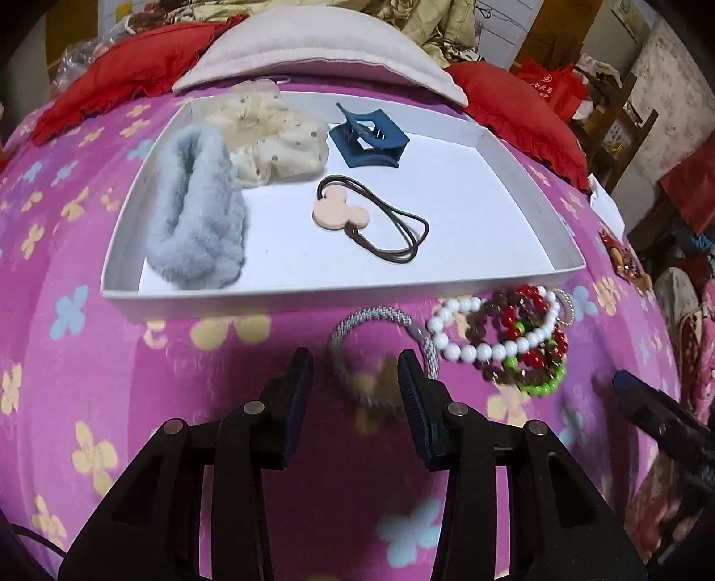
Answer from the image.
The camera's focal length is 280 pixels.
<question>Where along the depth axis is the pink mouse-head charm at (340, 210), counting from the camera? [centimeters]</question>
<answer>16.8 centimetres.</answer>
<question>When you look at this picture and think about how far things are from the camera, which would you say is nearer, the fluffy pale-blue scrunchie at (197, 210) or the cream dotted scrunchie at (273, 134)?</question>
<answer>The fluffy pale-blue scrunchie.</answer>
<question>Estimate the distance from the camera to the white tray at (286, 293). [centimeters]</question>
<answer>11.5 centimetres.</answer>
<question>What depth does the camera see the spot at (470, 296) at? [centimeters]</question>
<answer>16.5 centimetres.</answer>
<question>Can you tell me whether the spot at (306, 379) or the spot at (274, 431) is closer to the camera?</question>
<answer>The spot at (274, 431).</answer>
